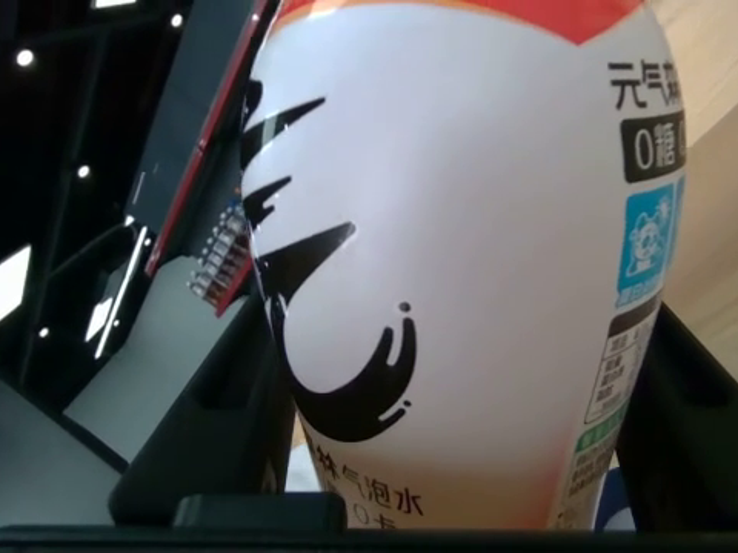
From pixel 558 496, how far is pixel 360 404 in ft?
0.120

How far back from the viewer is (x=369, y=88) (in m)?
0.064

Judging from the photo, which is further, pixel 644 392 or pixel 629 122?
pixel 644 392

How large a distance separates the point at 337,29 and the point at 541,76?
0.086 feet

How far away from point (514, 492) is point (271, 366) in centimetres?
4.7

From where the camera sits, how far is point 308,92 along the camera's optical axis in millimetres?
67

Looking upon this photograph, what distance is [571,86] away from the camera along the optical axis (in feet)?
0.197

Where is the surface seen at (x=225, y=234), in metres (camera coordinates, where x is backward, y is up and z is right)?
(-2.099, 0.169, -0.572)

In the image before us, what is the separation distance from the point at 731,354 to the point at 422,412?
23.8 cm

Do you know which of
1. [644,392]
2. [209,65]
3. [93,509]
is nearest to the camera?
[644,392]

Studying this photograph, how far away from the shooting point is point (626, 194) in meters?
0.063

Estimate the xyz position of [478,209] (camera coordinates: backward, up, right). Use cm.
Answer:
(-6.3, 0.8, 1.4)

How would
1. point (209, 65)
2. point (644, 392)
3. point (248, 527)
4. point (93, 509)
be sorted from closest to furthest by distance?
point (248, 527) → point (644, 392) → point (93, 509) → point (209, 65)

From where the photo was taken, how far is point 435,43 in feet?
0.199

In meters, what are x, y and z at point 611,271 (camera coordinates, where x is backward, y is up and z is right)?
(-0.066, 0.001, 0.033)

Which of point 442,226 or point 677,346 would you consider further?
point 677,346

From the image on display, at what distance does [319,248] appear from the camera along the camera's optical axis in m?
0.070

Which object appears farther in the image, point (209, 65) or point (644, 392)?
point (209, 65)

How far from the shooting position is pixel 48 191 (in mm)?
3336

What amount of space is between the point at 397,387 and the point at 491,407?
1.4 cm

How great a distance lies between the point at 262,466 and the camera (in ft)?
0.269

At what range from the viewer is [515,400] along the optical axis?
7.2cm
